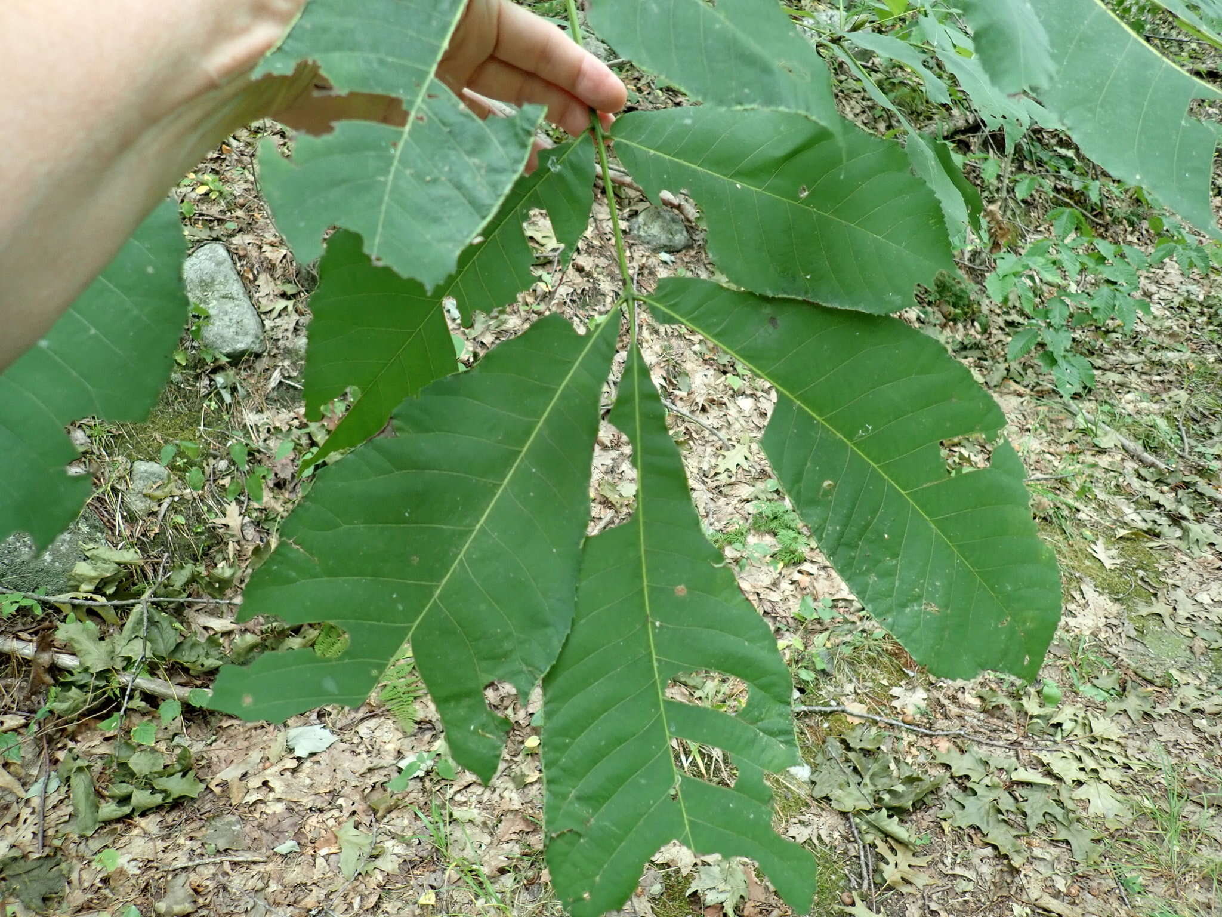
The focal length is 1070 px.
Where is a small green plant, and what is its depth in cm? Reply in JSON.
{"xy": [1068, 296], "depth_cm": 195.8}
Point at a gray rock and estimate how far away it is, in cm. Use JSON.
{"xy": [222, 302], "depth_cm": 152.2}
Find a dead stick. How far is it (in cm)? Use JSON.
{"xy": [923, 729], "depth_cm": 151.7}
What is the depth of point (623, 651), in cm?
73.4
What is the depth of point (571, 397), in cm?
74.9
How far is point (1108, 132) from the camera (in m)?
0.665
